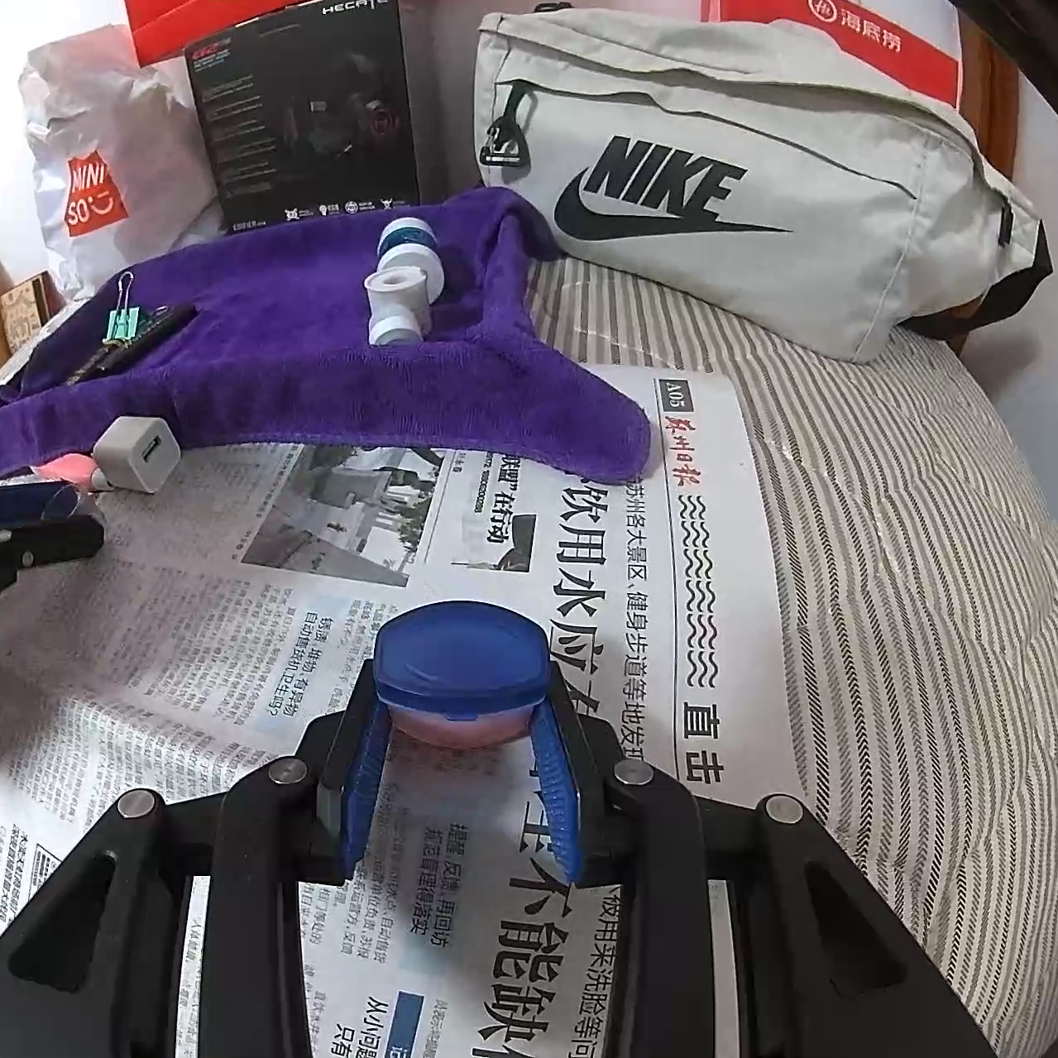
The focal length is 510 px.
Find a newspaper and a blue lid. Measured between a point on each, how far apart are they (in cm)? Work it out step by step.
Newspaper: pixel (177, 660), depth ≈ 14.1 cm
Blue lid: pixel (452, 660), depth ≈ 9.6 cm
Gap across the image ≈ 9.0 cm
Depth gap = 14.1 - 9.6 = 4.5 cm
Total distance = √(gap across the image² + depth gap²) = √(9.0² + 4.5²) = 10.1 cm
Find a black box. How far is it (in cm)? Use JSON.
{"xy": [283, 152], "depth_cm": 33.9}
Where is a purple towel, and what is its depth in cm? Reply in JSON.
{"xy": [274, 361], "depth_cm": 17.4}
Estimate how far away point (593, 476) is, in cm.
16.9
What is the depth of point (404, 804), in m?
0.110
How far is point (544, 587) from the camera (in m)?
0.149
